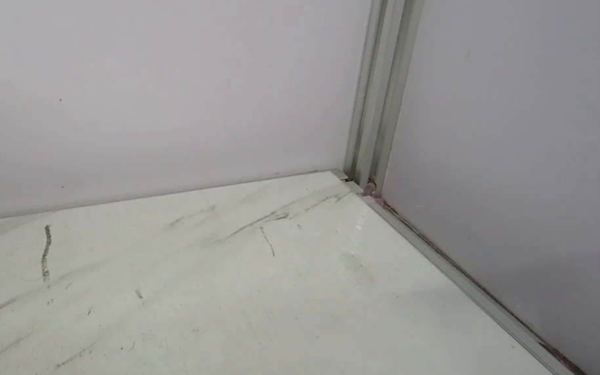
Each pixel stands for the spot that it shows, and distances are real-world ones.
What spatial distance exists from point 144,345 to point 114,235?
117 mm

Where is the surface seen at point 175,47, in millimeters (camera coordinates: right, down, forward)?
(-109, -114, 379)

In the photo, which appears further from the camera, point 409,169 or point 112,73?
point 409,169

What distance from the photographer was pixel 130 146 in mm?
396

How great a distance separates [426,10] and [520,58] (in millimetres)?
101

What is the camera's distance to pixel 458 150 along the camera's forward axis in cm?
42.6

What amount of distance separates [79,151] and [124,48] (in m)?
0.096

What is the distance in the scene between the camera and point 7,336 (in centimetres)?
23.0

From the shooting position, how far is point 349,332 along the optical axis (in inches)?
11.23

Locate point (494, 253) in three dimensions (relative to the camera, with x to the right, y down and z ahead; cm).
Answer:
(14.4, 5.1, 40.5)

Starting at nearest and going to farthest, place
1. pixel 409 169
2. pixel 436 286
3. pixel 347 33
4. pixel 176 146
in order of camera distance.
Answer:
pixel 436 286 → pixel 176 146 → pixel 347 33 → pixel 409 169

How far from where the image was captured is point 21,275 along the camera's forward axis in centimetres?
27.5

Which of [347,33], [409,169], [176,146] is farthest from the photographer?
[409,169]

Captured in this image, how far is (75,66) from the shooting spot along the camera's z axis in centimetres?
34.4

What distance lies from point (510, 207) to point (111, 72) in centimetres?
33.0

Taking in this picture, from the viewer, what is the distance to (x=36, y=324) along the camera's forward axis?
0.794ft

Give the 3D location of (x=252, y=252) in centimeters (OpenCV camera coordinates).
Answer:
(-3.7, 4.6, 33.8)

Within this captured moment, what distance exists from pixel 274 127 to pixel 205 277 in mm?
197

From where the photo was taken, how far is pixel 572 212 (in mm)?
350

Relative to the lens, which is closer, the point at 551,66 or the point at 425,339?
the point at 425,339

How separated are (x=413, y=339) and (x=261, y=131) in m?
0.242

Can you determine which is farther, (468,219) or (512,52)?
(468,219)

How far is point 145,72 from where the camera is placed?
1.231ft
